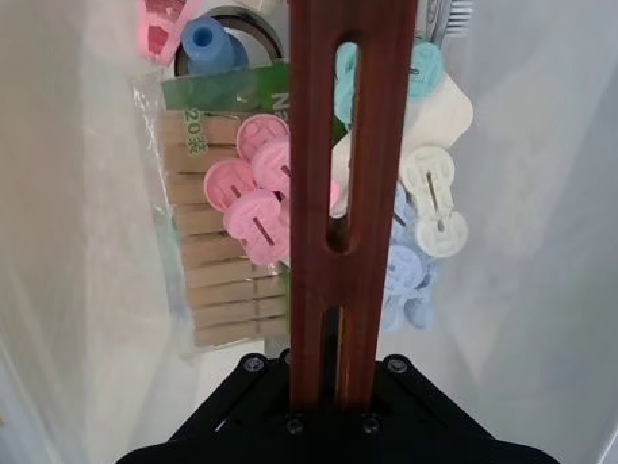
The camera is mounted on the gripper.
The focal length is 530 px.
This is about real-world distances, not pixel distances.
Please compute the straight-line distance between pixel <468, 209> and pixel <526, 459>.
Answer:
24.5 cm
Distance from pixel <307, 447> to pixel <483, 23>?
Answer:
25.3 cm
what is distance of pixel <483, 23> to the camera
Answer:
29.0 cm
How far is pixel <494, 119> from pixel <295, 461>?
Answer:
26.0 cm
